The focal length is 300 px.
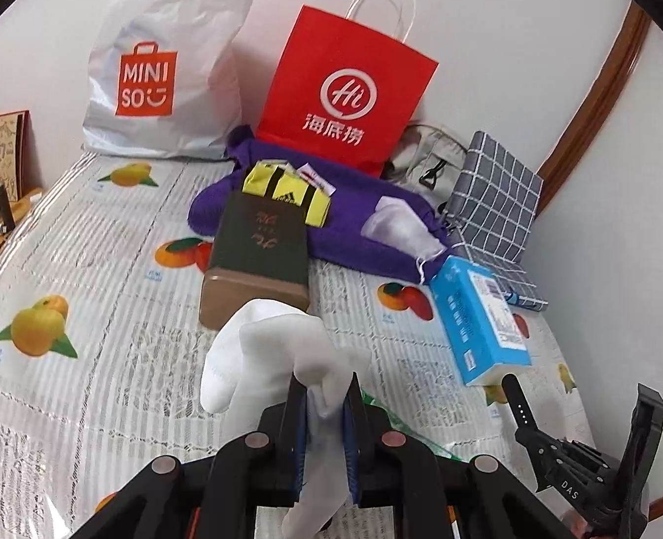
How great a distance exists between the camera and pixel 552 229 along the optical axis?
0.668 meters

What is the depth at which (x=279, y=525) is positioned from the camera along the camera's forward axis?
0.145 m

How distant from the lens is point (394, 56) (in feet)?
1.227

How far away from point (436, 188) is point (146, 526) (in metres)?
0.593

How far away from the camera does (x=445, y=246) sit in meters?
0.448

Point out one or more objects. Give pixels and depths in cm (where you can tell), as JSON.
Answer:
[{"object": "red paper bag", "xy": [347, 95], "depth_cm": 41.3}, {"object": "purple cloth", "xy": [357, 238]}, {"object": "bed", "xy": [81, 381], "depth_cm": 15.2}, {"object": "brown box", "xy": [259, 263], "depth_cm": 22.1}, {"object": "white plastic bag", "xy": [165, 70], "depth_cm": 26.6}, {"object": "white glove", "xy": [273, 351], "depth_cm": 10.7}]

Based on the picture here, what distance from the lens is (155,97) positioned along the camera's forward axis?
0.946 ft

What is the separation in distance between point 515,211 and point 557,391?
376 mm

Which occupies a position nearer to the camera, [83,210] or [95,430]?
[95,430]

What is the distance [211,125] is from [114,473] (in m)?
0.415

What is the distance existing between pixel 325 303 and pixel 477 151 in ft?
1.279

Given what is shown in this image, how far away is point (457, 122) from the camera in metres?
0.579

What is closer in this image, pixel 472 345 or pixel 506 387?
pixel 506 387

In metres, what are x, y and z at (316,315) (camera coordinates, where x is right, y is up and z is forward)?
(-0.014, -0.045, 0.293)

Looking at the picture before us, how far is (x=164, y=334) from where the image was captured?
0.212 metres

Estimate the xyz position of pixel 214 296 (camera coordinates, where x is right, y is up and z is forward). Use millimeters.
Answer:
(-85, -18, 208)

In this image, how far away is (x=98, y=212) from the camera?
0.873ft

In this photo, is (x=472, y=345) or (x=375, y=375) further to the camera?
(x=472, y=345)
